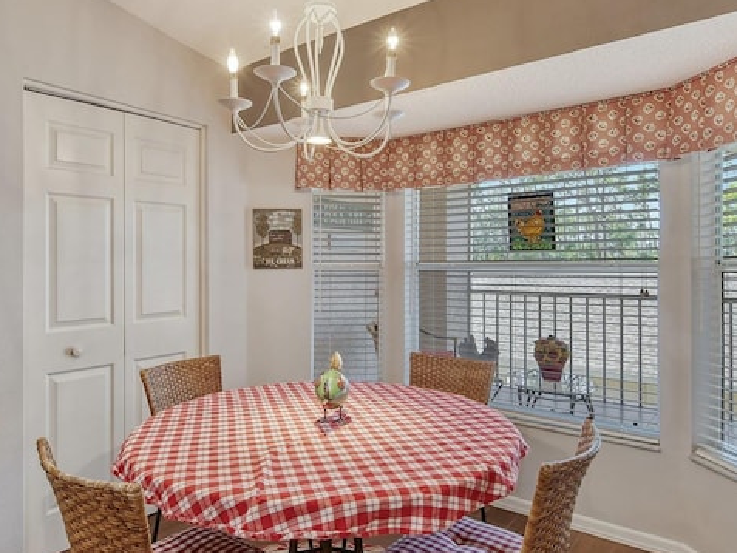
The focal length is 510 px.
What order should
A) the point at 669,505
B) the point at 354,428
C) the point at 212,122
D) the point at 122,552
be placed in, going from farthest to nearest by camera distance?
the point at 212,122
the point at 669,505
the point at 354,428
the point at 122,552

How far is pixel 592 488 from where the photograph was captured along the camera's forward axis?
2.68m

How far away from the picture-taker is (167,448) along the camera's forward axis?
1470 mm

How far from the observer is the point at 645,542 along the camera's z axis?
2.51 meters

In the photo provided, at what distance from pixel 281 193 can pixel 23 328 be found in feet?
5.40

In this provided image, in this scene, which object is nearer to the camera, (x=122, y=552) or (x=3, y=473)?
(x=122, y=552)

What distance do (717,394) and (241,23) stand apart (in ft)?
9.44

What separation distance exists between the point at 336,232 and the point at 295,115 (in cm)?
86

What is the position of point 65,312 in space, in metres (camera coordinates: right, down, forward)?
(-1.45, 0.17, 2.35)

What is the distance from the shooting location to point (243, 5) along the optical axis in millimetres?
2424

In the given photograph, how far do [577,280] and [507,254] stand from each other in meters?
0.40

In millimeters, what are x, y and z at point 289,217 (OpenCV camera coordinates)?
(-517, -387, 3273)

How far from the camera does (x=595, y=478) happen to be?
8.75 feet

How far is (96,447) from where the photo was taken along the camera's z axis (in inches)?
97.8

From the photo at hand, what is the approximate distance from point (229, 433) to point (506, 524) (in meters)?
1.79

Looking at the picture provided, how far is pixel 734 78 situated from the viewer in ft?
6.72

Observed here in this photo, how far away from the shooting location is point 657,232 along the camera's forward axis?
255 centimetres

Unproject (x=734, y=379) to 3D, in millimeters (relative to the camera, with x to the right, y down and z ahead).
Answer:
(1562, 439, 2289)

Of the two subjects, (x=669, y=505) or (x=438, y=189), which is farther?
(x=438, y=189)

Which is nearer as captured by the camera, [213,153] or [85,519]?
[85,519]

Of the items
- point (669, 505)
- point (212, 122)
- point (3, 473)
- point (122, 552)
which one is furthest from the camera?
point (212, 122)

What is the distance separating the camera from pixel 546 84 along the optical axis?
232 centimetres

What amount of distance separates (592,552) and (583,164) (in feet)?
6.10
